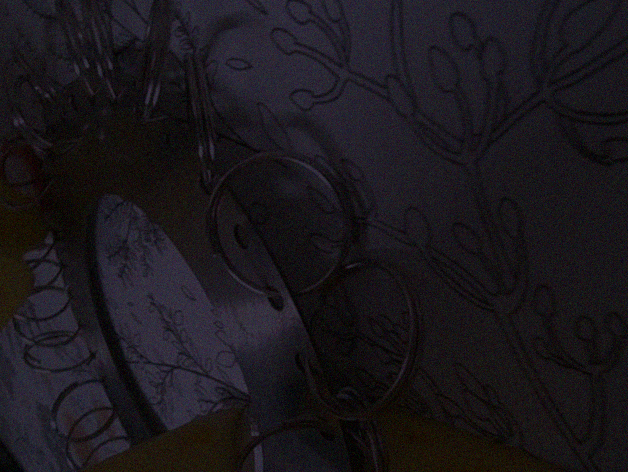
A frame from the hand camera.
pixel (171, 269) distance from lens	13 cm.
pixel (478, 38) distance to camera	6 cm.
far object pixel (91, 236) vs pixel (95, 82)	Pixel (91, 236).
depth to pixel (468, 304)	7 cm.
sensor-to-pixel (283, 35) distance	8 cm.
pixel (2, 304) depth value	14 cm.
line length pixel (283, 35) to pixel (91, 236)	11 cm.
